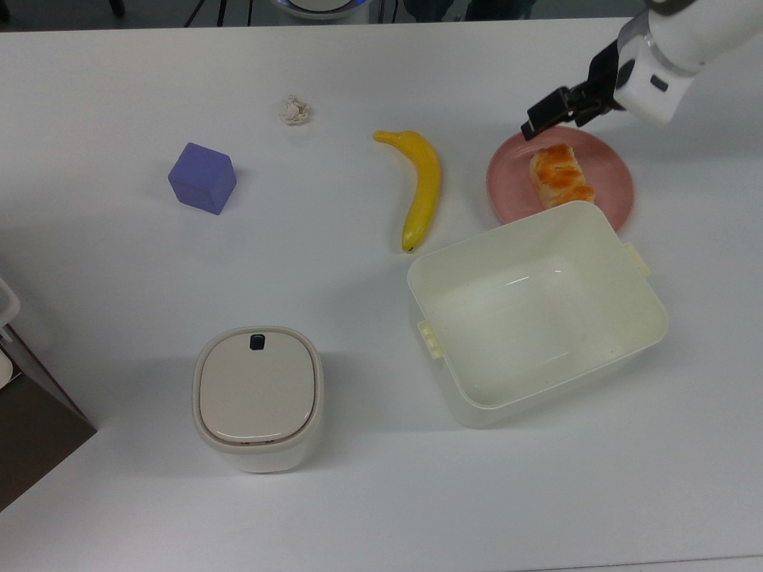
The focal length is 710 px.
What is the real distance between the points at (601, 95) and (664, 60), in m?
0.091
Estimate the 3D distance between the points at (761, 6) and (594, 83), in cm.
19.6
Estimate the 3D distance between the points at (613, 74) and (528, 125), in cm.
13.1
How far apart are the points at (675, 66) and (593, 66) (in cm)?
10.7
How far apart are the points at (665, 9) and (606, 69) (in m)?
0.109
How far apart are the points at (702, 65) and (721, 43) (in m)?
0.042
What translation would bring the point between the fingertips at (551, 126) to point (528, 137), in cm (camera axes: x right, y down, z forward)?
-3.5, 2.1, -2.9
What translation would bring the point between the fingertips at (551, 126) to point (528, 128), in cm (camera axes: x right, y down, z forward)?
-3.9, 1.1, -4.2
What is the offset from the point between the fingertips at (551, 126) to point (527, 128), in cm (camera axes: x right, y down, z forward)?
-4.0, 1.1, -4.2
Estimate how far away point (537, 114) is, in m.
0.852
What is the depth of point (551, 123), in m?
0.862
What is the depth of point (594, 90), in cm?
81.1
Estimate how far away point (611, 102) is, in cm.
80.8
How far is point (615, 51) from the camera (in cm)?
78.2
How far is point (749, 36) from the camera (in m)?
0.679
